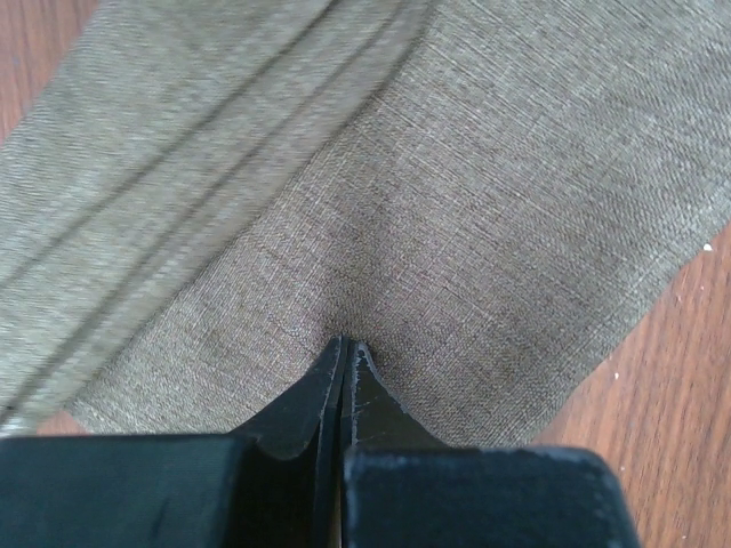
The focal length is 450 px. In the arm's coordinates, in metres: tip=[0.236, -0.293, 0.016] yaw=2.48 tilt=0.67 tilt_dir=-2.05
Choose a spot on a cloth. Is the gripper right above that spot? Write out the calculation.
Cloth: at (491, 225)
Going straight down, the gripper lands at: (348, 351)
Error right in the image ≈ 0.044 m
Error up in the image ≈ 0.042 m
Image right, in the arm's axes = (cos(yaw), sin(yaw)) = (cos(2.48), sin(2.48)) = (-0.789, 0.614)
Image up, in the arm's axes = (-sin(yaw), cos(yaw)) = (-0.614, -0.789)
Move = error right × image right + error up × image up = 0.044 × (-0.789, 0.614) + 0.042 × (-0.614, -0.789) = (-0.061, -0.006) m
Target = tip + move = (0.236, -0.293) + (-0.061, -0.006) = (0.175, -0.299) m
Length of the move = √((-0.061)² + (-0.006)²) = 0.061 m
Lined up (within 0.02 m)? 0.061 ≥ 0.02, so no
